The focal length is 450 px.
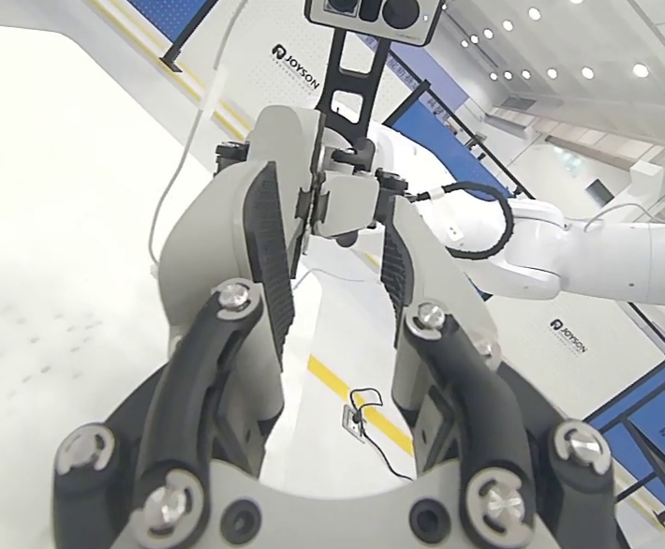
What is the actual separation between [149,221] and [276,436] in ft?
0.921

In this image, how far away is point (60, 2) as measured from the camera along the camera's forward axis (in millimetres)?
2351

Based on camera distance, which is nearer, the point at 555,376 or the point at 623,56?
the point at 555,376

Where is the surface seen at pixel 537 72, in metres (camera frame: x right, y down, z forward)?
(3.076, -3.001, 6.235)

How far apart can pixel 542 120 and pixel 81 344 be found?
705.9 cm

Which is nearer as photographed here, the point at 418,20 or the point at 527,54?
the point at 418,20

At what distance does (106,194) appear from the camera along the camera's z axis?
0.498 meters

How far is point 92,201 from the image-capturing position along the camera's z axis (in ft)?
1.547

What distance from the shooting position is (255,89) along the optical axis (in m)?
3.085

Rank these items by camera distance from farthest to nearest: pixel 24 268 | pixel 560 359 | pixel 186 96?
pixel 560 359 > pixel 186 96 > pixel 24 268

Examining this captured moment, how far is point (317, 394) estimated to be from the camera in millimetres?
1891

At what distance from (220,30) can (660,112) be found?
5.517 metres

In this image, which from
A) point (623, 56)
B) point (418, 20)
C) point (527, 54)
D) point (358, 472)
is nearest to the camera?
point (418, 20)

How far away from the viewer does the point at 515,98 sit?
21.082ft

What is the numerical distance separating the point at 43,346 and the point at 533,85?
7427 millimetres

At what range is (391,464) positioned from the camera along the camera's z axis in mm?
1998

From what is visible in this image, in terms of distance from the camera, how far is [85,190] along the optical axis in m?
0.473

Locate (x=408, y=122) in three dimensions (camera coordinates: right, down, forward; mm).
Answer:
(542, -1073, 3054)

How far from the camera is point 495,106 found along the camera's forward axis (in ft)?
21.130

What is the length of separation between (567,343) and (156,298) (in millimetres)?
3761

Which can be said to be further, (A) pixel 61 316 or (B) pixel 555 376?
(B) pixel 555 376

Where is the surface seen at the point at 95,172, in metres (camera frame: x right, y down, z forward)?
(-0.272, -0.115, 0.504)

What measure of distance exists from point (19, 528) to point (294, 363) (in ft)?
1.158
